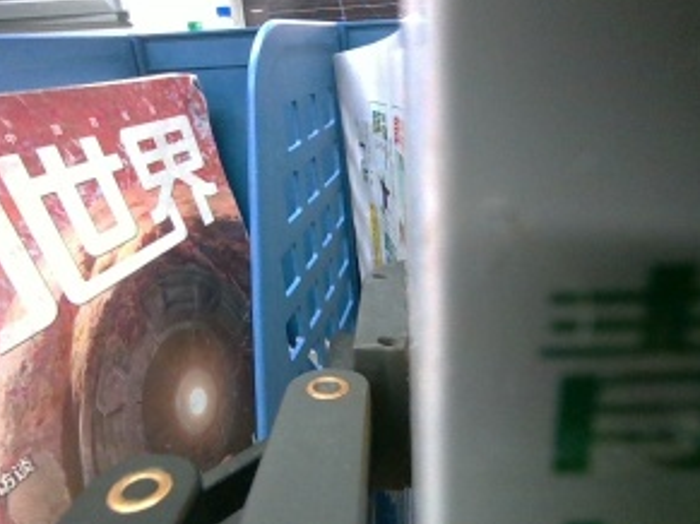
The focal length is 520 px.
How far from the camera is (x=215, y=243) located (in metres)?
0.20

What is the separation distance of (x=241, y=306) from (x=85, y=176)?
0.08 meters

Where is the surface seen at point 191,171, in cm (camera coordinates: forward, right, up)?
(20.0, -5.7, 3.3)

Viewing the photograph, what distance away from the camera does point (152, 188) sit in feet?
0.59

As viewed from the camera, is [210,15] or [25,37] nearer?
[25,37]

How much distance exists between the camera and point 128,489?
0.07 meters

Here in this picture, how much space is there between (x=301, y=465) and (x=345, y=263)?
13.8 cm

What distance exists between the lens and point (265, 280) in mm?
132

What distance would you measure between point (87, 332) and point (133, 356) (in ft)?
0.06

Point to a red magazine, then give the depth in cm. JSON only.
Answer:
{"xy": [56, 344], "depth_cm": 13.8}

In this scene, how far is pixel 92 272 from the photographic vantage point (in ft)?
0.50

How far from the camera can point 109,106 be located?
169 mm

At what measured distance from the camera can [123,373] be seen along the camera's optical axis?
0.16 m

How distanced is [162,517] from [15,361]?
8.5 centimetres

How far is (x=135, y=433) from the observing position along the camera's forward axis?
15.7cm

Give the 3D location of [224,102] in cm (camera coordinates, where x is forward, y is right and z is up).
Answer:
(21.5, -4.9, 6.3)

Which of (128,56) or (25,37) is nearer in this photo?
(25,37)

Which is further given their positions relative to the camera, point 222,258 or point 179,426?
point 222,258
